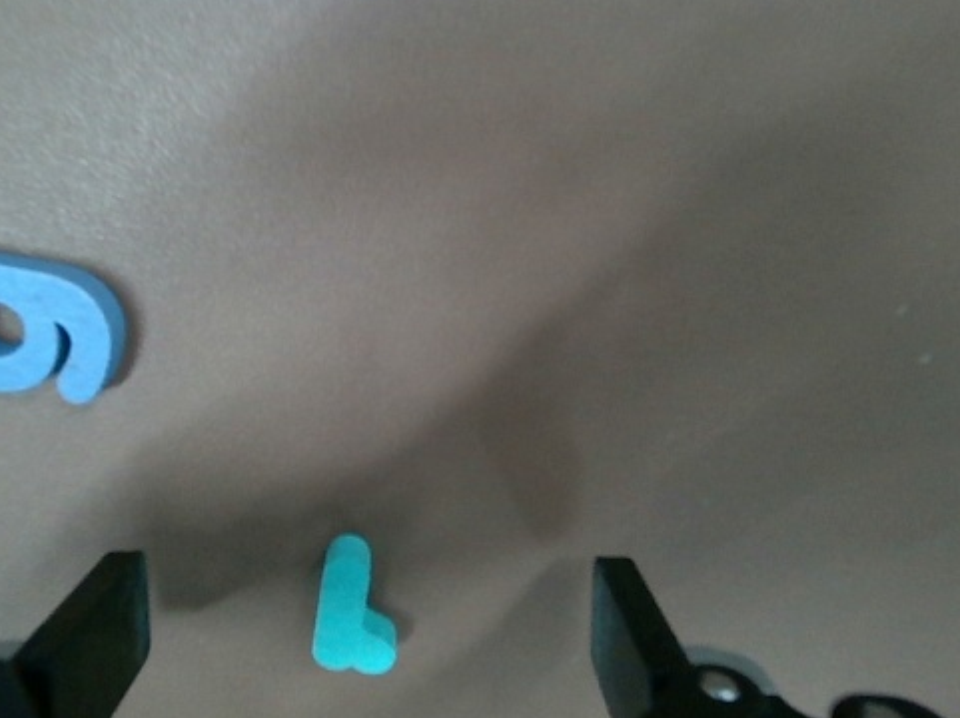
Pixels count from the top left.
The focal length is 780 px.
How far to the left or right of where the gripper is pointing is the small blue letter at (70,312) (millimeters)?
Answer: Left 52 millimetres
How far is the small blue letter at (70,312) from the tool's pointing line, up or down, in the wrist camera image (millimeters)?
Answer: Up 60 millimetres
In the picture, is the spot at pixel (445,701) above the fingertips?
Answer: No
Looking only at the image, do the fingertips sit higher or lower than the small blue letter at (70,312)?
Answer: Lower
